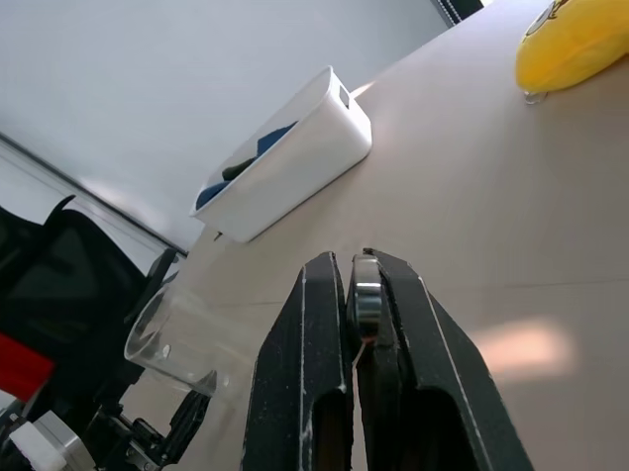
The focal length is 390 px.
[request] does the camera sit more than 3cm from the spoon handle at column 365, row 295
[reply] yes
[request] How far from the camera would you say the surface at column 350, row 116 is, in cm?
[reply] approx. 42.6cm
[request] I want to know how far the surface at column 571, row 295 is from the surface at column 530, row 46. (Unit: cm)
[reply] approx. 18.2cm
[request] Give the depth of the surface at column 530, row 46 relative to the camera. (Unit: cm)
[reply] approx. 27.4cm
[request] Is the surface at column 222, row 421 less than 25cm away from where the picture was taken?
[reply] no
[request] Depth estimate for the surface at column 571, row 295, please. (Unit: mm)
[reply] approx. 196mm
